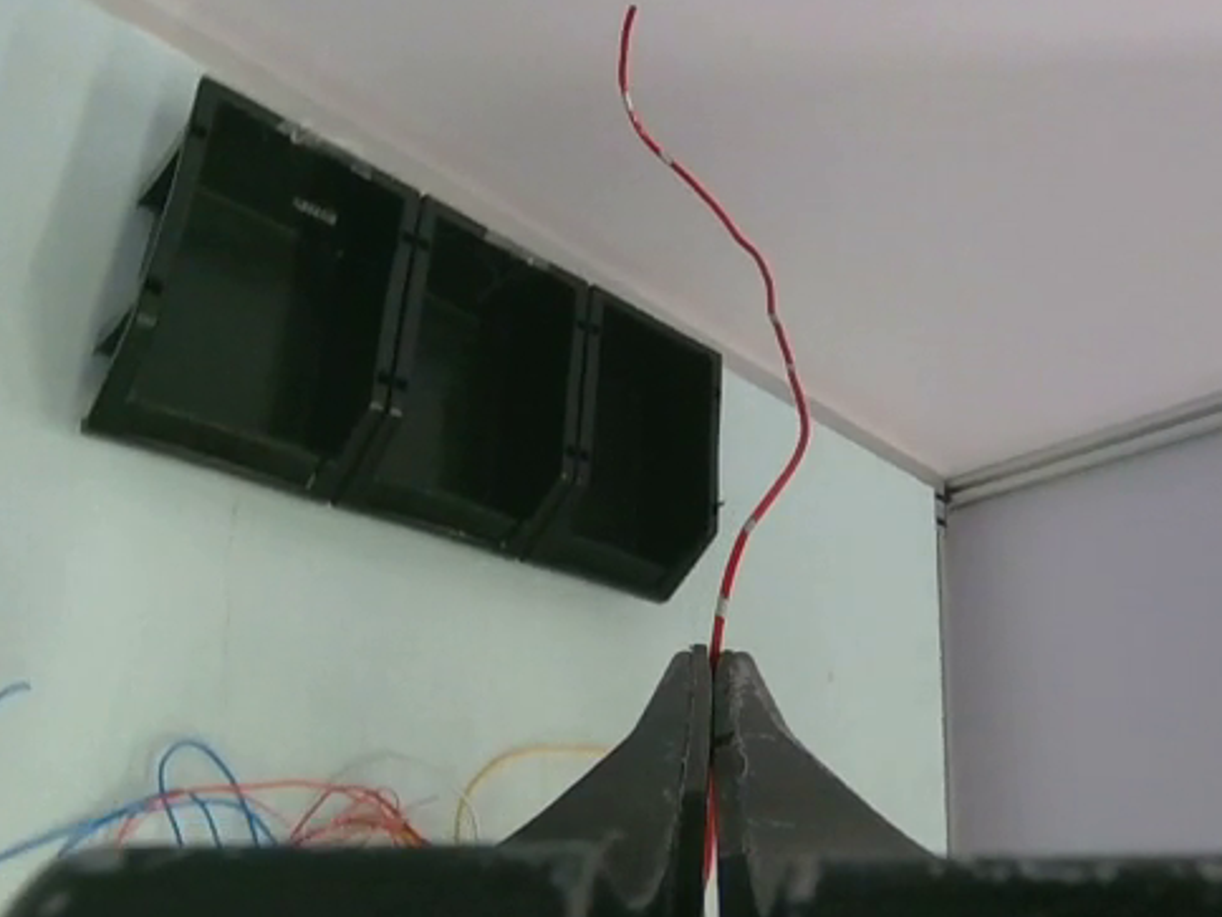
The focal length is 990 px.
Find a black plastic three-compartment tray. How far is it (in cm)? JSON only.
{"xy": [329, 339], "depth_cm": 57.0}
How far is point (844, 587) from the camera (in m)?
0.909
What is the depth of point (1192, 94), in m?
0.604
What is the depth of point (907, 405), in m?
0.975
